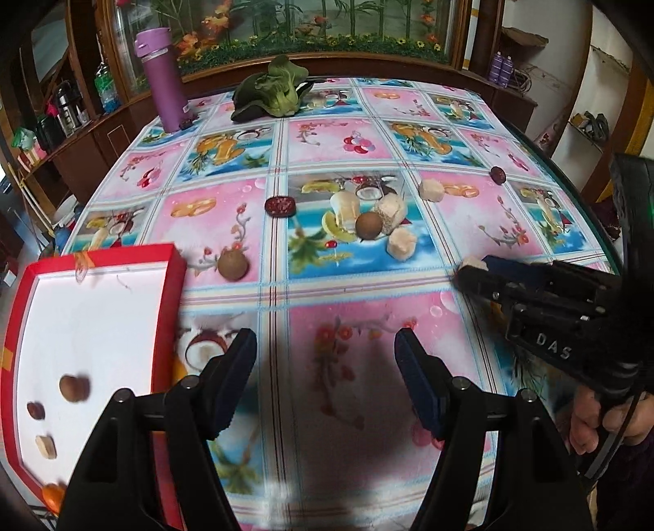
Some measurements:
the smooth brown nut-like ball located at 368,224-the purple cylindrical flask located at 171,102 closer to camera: The smooth brown nut-like ball.
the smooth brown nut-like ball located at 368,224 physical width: 2.1 cm.
